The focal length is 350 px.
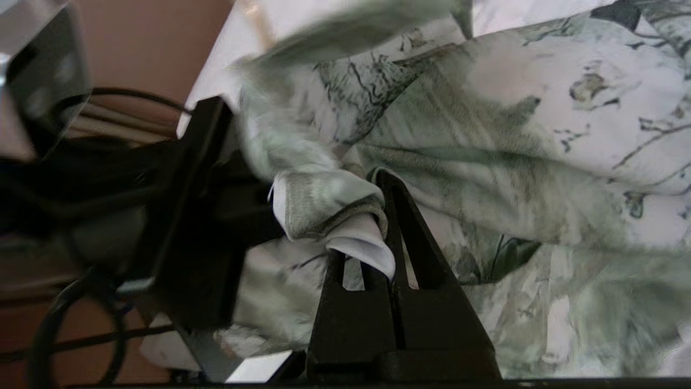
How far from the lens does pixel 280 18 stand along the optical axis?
1.922 ft
